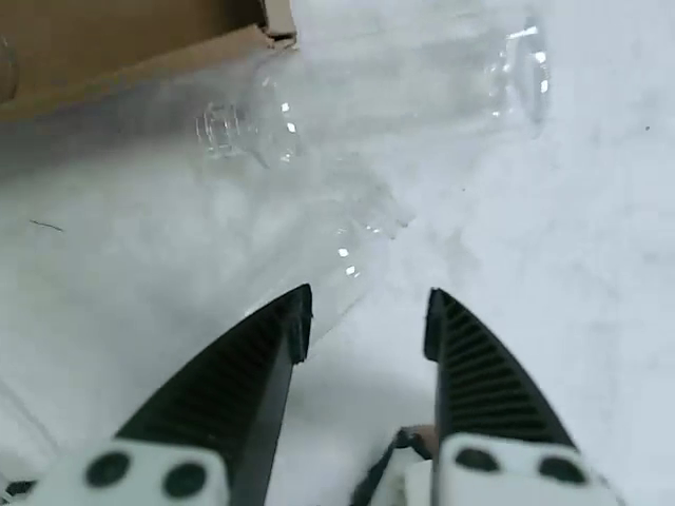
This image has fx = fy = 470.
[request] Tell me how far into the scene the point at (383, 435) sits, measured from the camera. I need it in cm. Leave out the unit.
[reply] 24.7
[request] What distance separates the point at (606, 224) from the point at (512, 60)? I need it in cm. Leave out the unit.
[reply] 7.8
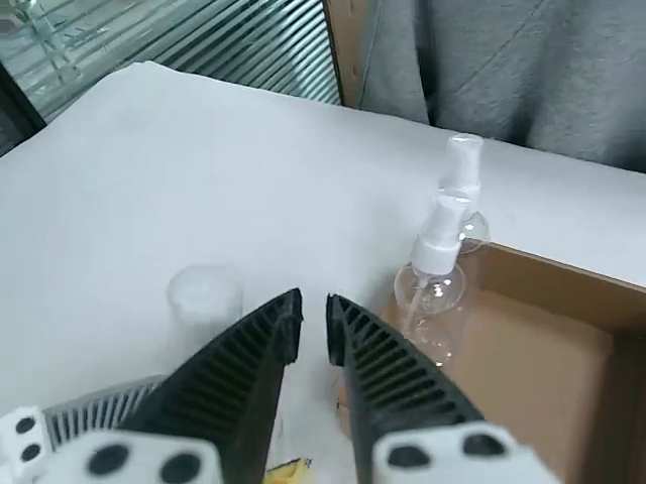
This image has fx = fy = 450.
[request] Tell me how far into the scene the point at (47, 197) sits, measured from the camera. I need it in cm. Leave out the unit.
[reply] 50.9
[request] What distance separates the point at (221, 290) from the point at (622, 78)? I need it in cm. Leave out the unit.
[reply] 37.0
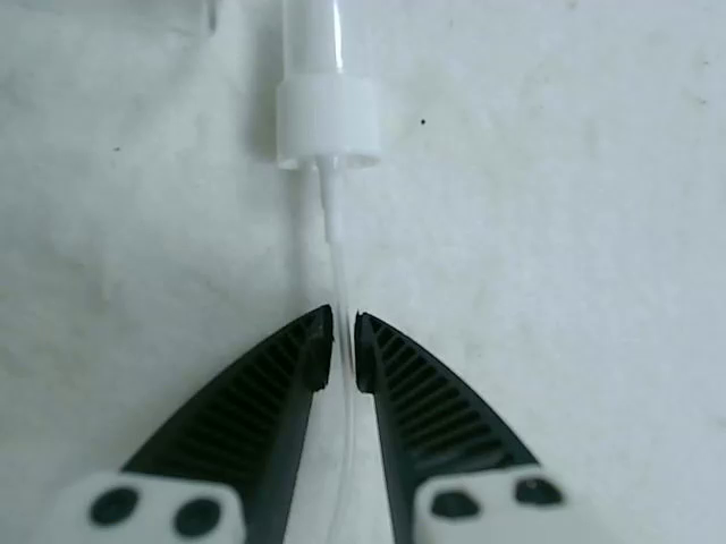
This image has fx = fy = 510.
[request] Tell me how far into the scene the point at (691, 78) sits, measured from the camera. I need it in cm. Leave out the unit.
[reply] 16.5
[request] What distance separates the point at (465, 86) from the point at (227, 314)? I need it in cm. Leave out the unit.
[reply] 9.0
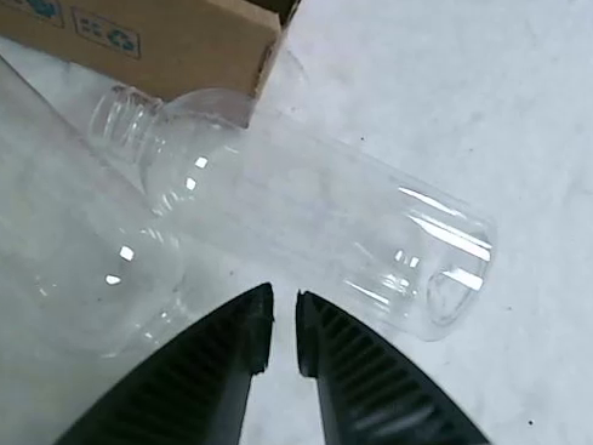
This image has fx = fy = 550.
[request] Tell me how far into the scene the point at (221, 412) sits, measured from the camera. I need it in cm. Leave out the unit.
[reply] 9.6
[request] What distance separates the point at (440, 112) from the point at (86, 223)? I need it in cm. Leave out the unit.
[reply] 13.2
